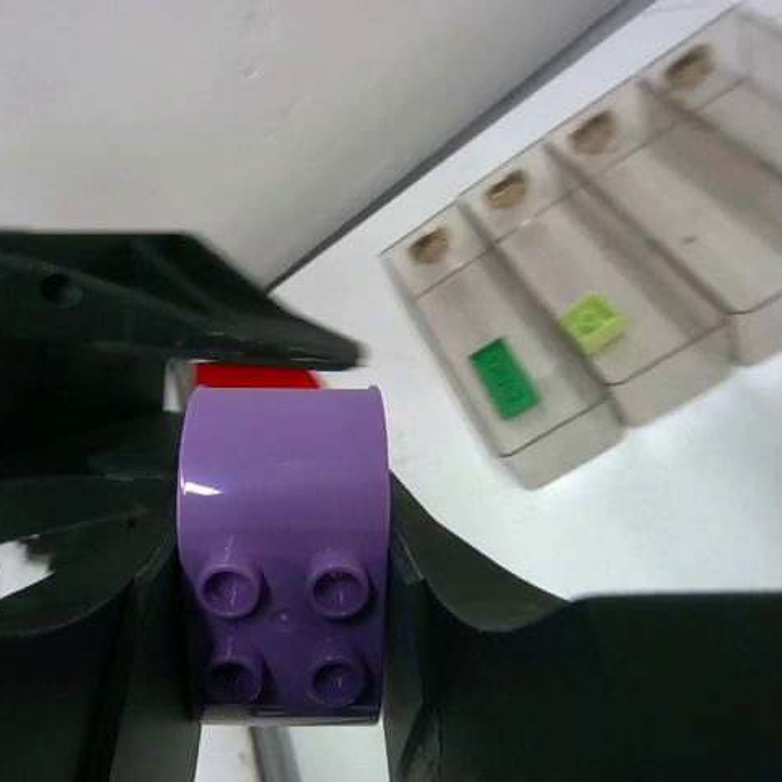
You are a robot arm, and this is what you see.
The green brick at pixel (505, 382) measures 1.2 inches across.
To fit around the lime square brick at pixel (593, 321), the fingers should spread 1.3 inches.
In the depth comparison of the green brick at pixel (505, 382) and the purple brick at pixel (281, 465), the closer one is the purple brick.
